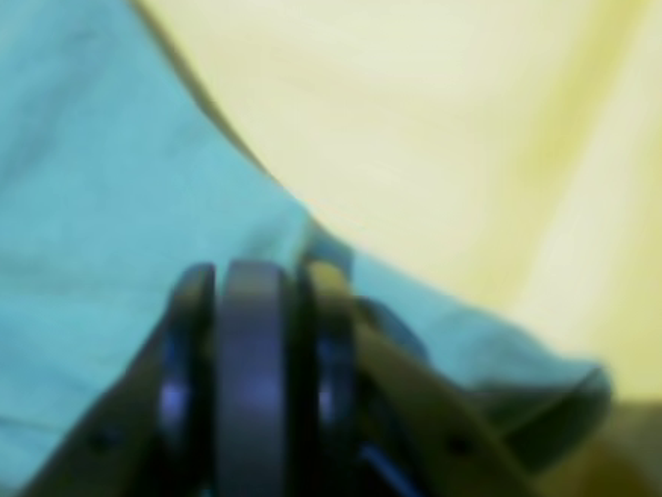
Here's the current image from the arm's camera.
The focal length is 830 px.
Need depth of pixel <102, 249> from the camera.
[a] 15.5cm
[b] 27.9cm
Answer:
a
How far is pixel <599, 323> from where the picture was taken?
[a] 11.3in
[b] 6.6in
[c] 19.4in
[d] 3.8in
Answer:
b
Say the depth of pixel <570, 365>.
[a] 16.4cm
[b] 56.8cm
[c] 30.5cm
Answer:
a
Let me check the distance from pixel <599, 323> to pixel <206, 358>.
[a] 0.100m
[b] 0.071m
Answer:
a
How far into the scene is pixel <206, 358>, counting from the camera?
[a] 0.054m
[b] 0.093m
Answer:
b
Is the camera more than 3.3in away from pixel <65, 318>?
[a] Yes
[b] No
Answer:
a
